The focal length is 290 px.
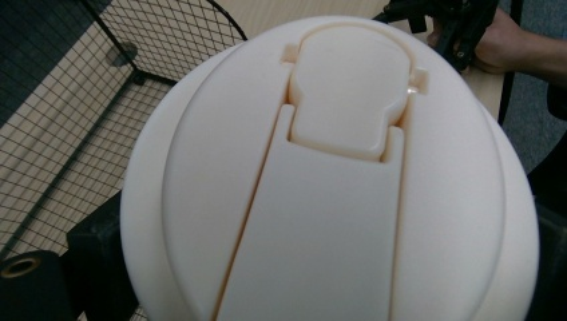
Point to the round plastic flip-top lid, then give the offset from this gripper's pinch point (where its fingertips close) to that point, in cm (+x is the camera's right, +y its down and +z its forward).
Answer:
[334,174], offset (0.1, -0.5, -5.2)

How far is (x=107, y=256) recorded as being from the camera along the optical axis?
66mm

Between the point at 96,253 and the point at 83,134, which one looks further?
the point at 83,134

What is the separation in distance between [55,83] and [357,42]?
0.50m

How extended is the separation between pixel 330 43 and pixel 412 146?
0.04 meters

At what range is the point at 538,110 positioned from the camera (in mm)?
1055

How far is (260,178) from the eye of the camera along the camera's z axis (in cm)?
6.3

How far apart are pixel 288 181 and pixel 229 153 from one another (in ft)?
0.05

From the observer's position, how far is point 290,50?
0.258ft

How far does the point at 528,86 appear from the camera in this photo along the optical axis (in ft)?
3.58

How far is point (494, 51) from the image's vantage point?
324 millimetres

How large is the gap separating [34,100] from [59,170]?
12.9 centimetres

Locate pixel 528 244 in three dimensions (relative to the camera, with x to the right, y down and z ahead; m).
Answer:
(0.053, 0.018, 0.063)

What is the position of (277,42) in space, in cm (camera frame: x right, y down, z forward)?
(-0.2, -3.3, 7.9)

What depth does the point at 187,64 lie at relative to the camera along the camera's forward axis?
41.8cm

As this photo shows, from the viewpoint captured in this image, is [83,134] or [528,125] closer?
[83,134]

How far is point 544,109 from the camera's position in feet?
3.46

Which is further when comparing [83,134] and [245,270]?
[83,134]
